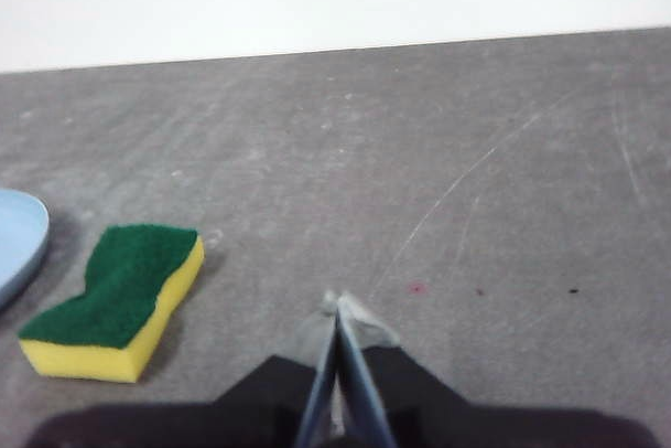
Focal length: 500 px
Check the distance from my fingertips to the sponge @ x=103, y=334. I need it in cm. Round it.
18 cm
What is the projected distance from the fingertips to the plate @ x=12, y=222 along the approach direction, in cm? Round it.
26 cm
The gripper must shift which way to line up with the plate @ x=12, y=222, left or right?
left
